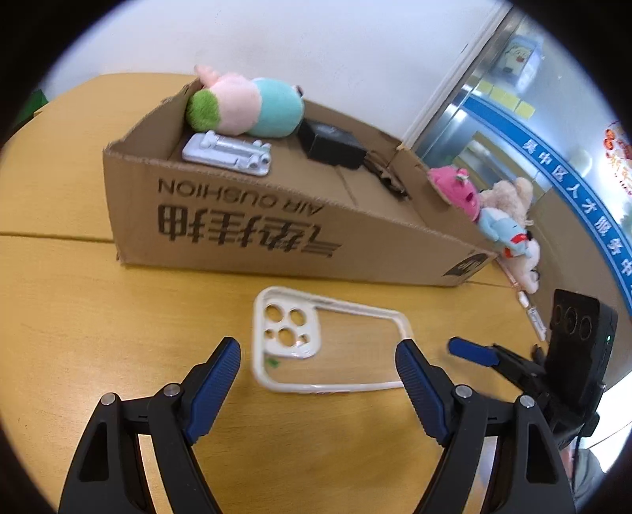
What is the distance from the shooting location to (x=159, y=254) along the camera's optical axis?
0.470ft

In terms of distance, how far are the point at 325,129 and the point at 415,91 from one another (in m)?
0.75

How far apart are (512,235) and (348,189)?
44.8 cm

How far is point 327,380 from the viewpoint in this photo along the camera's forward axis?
0.16m

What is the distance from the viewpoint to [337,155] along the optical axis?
1.210 ft

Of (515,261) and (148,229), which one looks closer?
(148,229)

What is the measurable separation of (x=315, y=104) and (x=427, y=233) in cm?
34.9

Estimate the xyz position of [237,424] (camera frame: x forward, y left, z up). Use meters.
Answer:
(0.120, 0.048, -0.090)

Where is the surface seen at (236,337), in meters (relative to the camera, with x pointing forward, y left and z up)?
(0.155, 0.055, -0.043)

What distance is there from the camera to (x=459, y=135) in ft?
2.65

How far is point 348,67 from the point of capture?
63.8cm

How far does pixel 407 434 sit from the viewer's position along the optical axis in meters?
0.16

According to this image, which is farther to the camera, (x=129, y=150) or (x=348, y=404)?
(x=348, y=404)

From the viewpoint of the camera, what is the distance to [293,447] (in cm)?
12.4

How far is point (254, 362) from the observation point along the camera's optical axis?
148 millimetres

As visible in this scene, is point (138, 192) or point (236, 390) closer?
point (138, 192)

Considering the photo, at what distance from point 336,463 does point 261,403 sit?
0.218 feet

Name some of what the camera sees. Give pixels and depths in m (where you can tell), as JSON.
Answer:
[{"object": "white cable", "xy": [529, 308]}, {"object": "cardboard box", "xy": [277, 237], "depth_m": 0.160}, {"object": "silver case", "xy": [227, 152], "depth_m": 0.247}, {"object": "black box", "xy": [332, 144], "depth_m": 0.350}]
